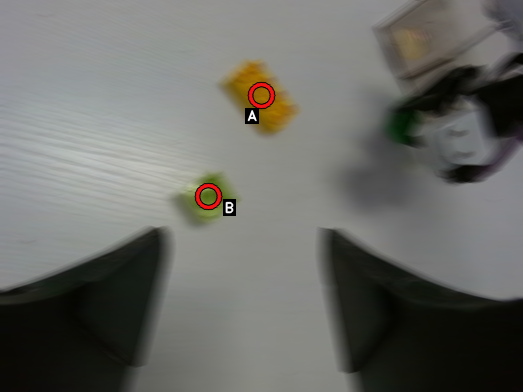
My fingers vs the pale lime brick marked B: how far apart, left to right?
About 0.034 meters left, I think.
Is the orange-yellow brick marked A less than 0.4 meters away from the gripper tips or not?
Yes.
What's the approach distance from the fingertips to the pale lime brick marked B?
The pale lime brick marked B: 0.087 meters.
